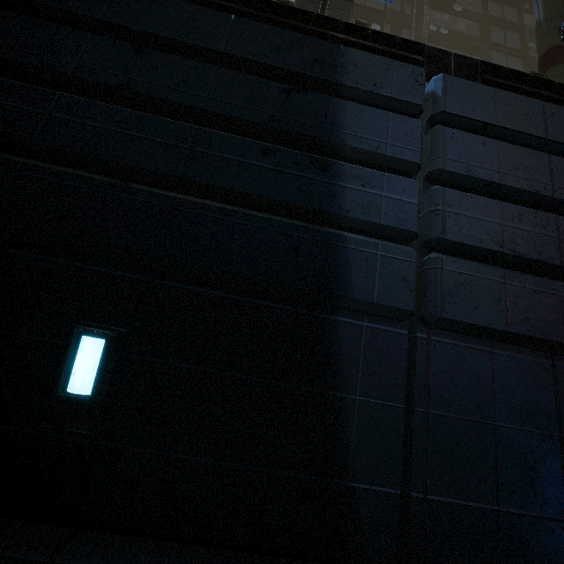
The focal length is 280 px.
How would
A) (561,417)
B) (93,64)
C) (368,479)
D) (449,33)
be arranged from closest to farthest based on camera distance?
(368,479) → (561,417) → (93,64) → (449,33)

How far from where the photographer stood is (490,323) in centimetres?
299

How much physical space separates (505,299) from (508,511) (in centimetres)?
207

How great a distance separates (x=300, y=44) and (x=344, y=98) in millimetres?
921

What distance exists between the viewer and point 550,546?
2672 millimetres

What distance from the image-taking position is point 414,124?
3.63 metres

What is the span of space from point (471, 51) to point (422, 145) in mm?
27015

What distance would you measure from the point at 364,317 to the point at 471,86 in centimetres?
370

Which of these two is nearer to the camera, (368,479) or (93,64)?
(368,479)

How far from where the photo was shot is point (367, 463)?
267 cm

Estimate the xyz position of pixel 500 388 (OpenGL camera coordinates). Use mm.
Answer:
(2348, -1143, -3035)

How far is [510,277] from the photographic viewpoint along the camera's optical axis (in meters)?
3.18

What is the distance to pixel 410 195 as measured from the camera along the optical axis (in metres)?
3.32

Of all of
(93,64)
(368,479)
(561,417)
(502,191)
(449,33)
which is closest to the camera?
(368,479)

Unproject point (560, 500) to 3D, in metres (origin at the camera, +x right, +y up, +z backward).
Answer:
(2.76, -2.17, -2.80)

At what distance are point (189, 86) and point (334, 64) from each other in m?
1.93

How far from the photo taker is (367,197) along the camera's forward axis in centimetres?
323

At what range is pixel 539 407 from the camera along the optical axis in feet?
9.95

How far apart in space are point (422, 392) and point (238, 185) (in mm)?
2921

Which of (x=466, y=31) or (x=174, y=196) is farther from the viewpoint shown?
(x=466, y=31)

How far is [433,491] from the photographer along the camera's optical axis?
2.67 meters

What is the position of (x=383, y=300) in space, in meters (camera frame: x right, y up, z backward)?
(1.05, -0.19, -2.91)

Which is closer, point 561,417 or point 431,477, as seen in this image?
point 431,477
